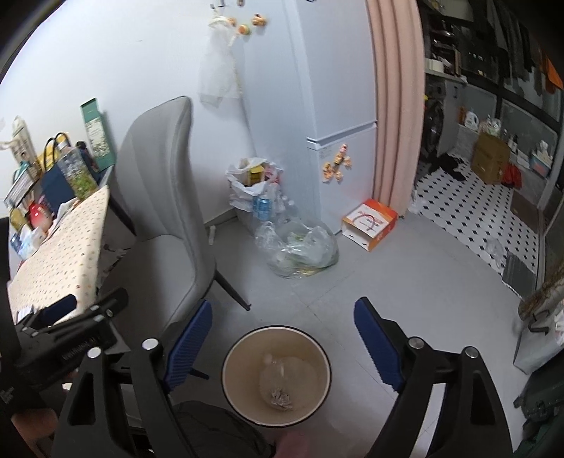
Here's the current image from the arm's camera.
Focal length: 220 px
| the point at (381, 192) camera range (cm) | 115.1 |
| camera range gap the point at (222, 270) over the point at (287, 96) (cm) | 45.4 |
| the point at (119, 267)/the round bin at (277, 375) closer to camera | round bin at (277, 375) |
| camera proximity the point at (380, 379) vs the point at (263, 418) | point at (263, 418) |
| measured depth of the point at (128, 123) (cm) | 72.8 |
